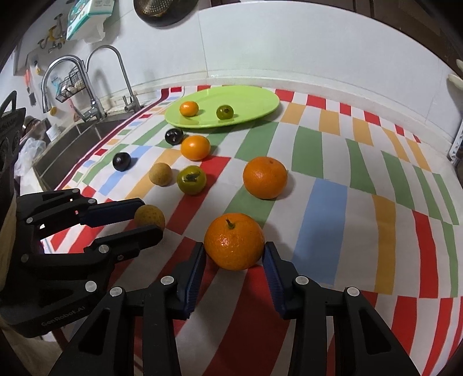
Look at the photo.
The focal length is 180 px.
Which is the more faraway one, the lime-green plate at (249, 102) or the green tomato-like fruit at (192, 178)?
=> lime-green plate
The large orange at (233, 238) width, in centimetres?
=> 4.0
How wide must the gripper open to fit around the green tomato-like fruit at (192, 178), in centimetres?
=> 2.9
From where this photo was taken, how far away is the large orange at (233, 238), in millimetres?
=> 107
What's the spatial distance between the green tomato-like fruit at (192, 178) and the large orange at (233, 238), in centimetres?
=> 8.2
